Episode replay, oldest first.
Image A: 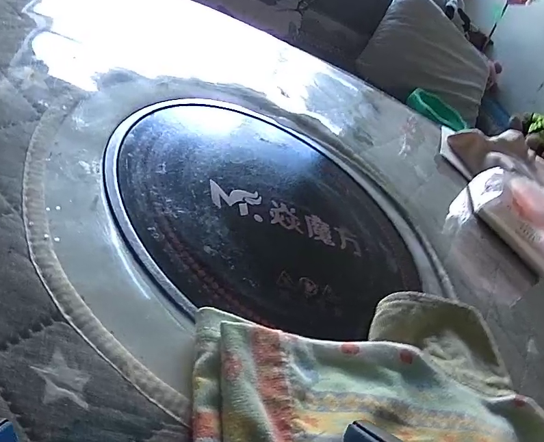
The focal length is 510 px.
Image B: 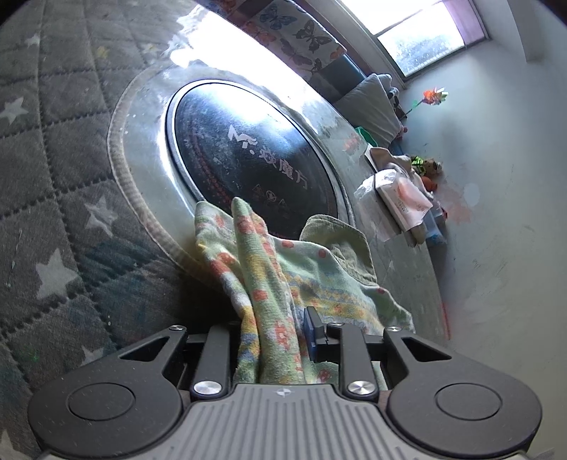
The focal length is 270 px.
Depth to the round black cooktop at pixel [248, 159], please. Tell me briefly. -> It's about 236 millimeters away.
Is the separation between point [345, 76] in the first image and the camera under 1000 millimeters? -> yes
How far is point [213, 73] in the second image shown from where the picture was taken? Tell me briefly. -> Point [213, 73] in the second image shown sits about 249 millimeters away.
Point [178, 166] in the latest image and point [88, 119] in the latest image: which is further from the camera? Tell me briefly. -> The farther one is point [178, 166] in the latest image.
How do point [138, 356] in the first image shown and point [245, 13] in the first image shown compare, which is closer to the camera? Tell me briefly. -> Looks like point [138, 356] in the first image shown.
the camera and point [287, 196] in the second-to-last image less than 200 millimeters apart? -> no
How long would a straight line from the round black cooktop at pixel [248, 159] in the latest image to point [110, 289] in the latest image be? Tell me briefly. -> About 173 millimeters apart.
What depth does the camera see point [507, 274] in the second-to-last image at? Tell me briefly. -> It's 473 millimeters away.
